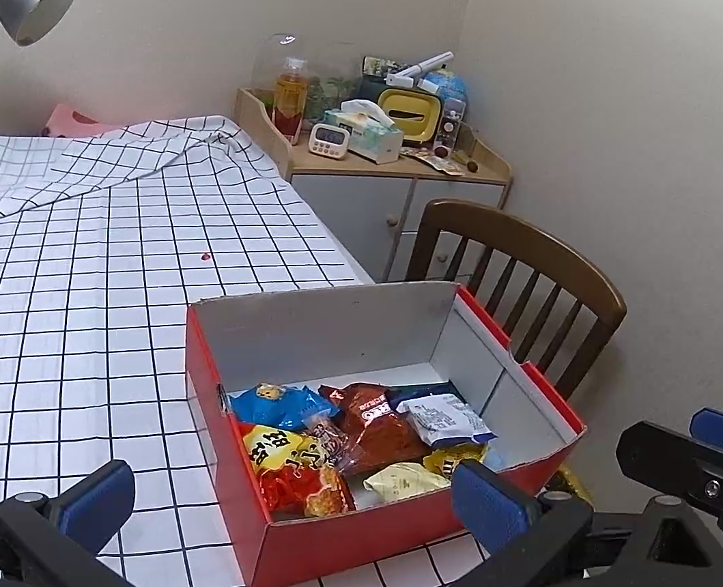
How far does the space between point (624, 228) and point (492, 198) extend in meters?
0.36

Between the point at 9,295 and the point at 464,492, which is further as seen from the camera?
the point at 9,295

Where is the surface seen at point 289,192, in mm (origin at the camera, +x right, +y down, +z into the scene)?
(-124, -180, 889)

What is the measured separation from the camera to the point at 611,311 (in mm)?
875

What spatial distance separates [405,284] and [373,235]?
0.64 meters

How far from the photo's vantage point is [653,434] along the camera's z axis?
0.14m

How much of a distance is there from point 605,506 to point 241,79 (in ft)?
4.28

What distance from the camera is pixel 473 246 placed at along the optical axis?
1124 millimetres

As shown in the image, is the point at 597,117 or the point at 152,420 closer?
the point at 152,420

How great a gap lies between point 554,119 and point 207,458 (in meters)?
1.07

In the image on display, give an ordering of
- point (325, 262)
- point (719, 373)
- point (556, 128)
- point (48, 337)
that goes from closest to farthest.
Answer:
point (48, 337)
point (325, 262)
point (719, 373)
point (556, 128)

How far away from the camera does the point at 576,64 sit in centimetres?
101.8

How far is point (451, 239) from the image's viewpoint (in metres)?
1.14

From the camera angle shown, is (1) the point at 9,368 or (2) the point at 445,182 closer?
(1) the point at 9,368

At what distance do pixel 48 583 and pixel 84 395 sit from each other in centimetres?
41.7

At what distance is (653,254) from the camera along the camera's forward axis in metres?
0.93

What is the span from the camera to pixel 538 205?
118.2 cm

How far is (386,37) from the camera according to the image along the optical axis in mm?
1212

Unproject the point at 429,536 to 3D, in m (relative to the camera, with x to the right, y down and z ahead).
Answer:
(0.058, 0.189, 0.369)

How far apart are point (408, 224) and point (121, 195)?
2.058 ft

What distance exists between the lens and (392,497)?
14.72 inches

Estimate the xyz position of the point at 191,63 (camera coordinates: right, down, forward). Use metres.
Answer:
(-0.365, -0.528, 1.028)

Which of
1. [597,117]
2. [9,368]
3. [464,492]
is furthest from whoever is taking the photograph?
[597,117]
